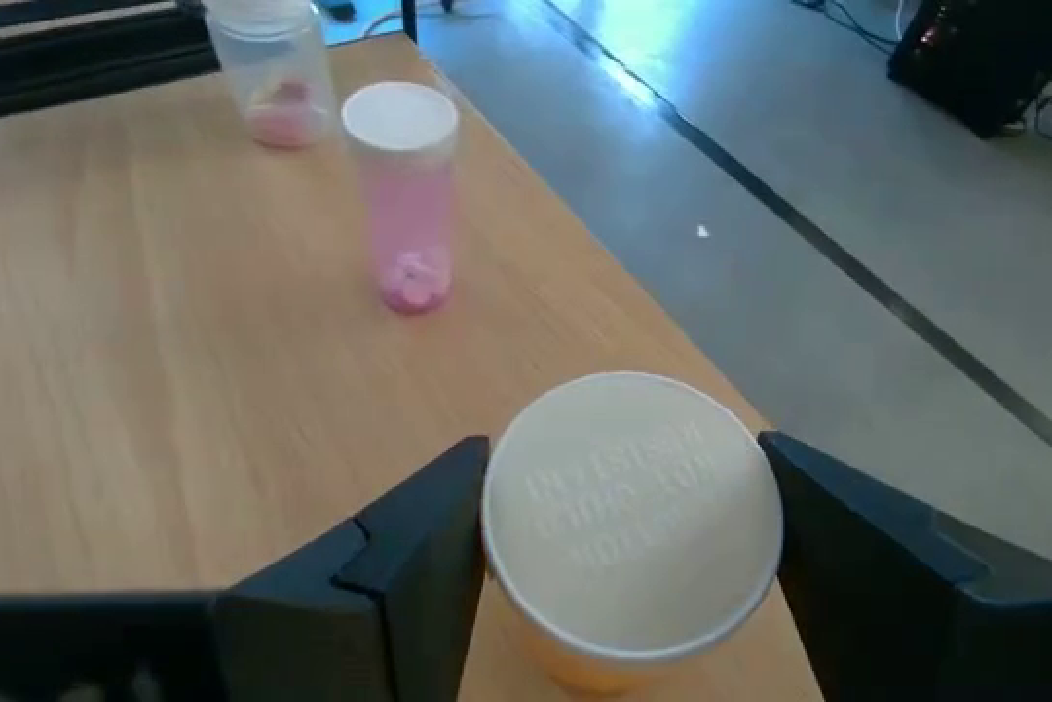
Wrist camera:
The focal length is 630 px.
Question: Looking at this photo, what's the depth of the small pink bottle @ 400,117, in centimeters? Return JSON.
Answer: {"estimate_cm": 14.7}

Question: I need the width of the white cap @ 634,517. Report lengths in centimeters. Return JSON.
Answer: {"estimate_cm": 4.4}

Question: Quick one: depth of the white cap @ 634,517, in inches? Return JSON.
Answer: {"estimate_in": 3.6}

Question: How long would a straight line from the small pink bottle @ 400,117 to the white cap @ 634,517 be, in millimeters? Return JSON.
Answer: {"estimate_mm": 109}

